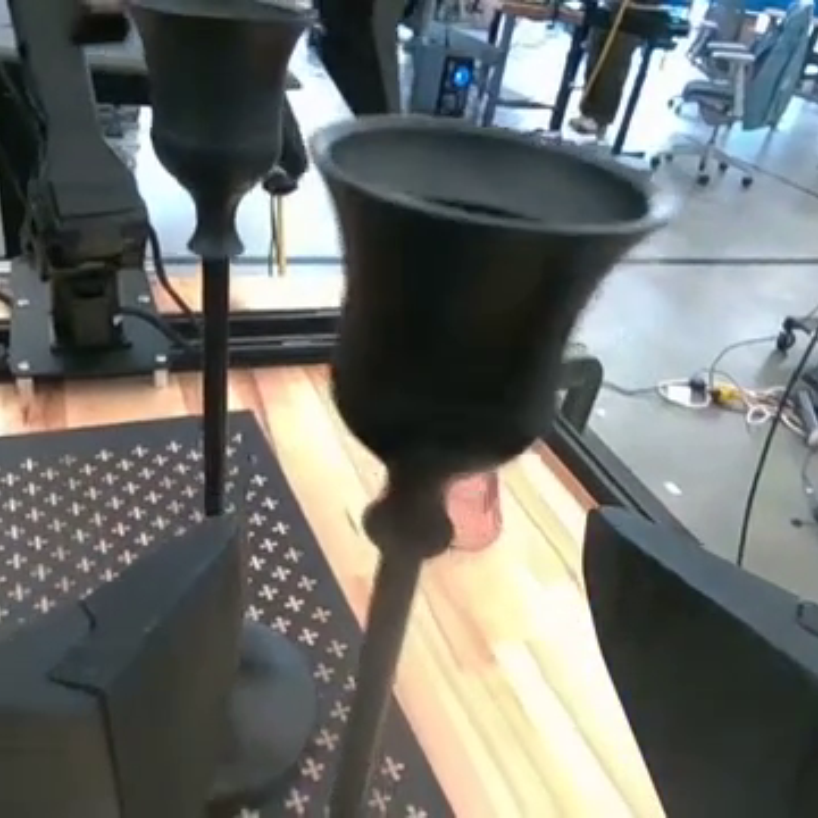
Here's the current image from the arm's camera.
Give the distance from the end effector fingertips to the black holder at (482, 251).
Estimated at 0.051 m.

